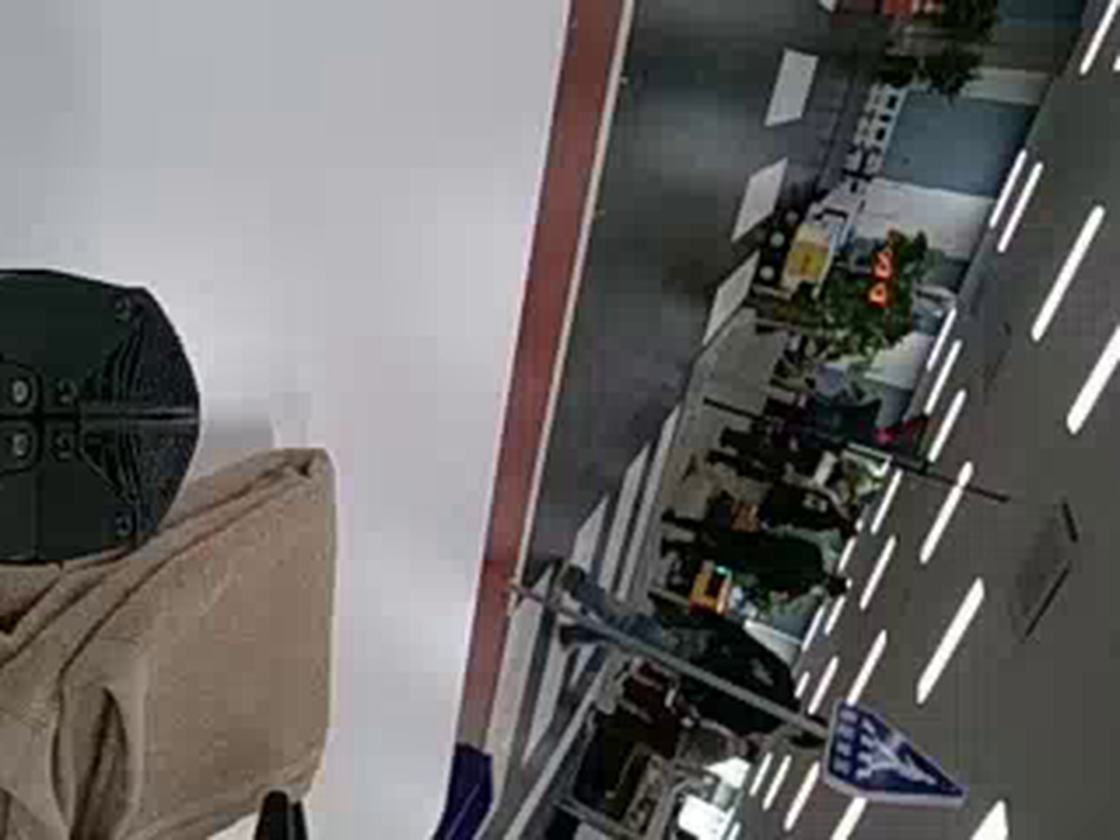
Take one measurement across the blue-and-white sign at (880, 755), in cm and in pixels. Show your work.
Real span: about 43.3 cm
Edges: (828, 745), (941, 768)
Apparent span = sqrt((941 - 828)^2 + (768 - 745)^2) = 115 px
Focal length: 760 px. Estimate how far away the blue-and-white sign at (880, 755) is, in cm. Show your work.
Distance = focal length * real span / apparent span = 760 * 43.3 / 115 = 286.2 cm
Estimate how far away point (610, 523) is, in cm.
544.5
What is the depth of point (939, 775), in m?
2.934
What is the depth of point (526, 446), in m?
3.433
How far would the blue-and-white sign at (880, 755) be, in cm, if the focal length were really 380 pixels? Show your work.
Distance = focal length * real span / apparent span = 380 * 43.3 / 115 = 143.1 cm
